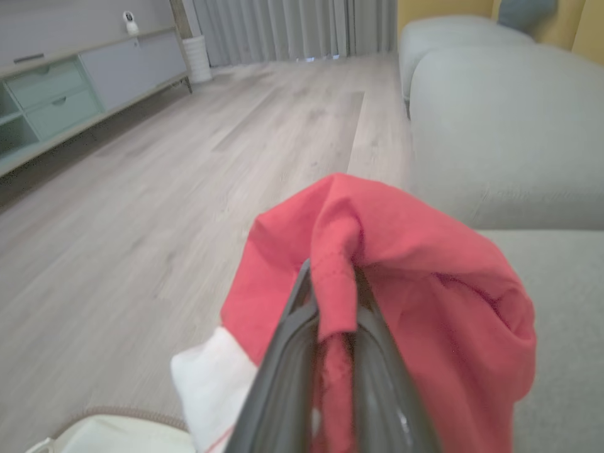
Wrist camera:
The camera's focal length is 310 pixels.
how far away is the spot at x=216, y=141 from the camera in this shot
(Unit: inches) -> 67.8 in.
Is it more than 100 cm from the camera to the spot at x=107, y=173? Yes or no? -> Yes.
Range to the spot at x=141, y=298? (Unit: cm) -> 87.0 cm.
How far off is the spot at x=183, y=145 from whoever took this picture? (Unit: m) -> 1.761 m.
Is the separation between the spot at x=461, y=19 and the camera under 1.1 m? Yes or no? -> No.
